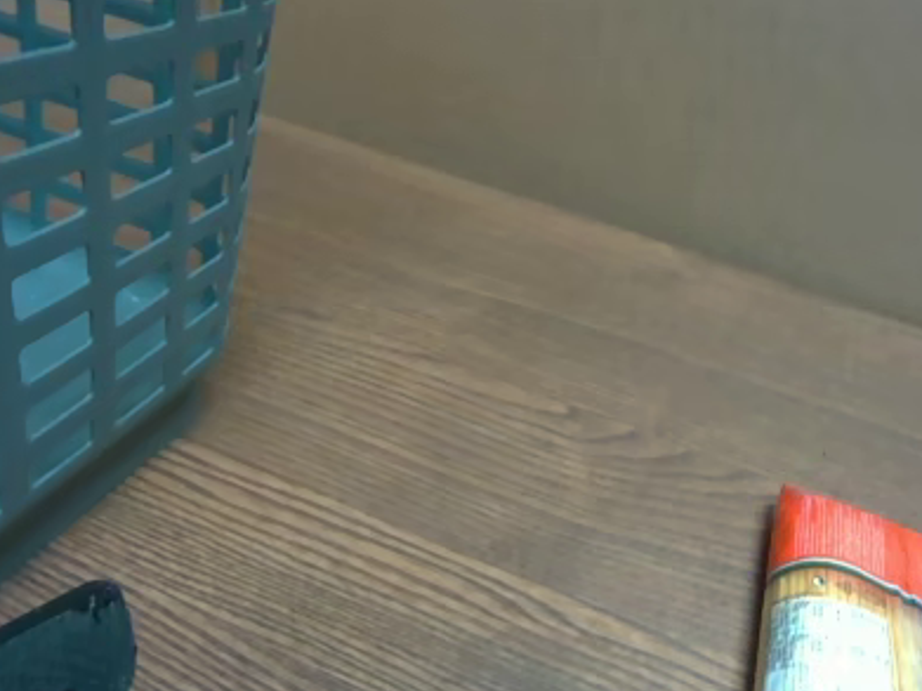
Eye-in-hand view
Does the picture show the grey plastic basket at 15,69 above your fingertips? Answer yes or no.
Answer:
Yes.
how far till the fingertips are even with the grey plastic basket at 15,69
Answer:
4.3 in.
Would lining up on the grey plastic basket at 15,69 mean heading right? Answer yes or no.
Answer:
No
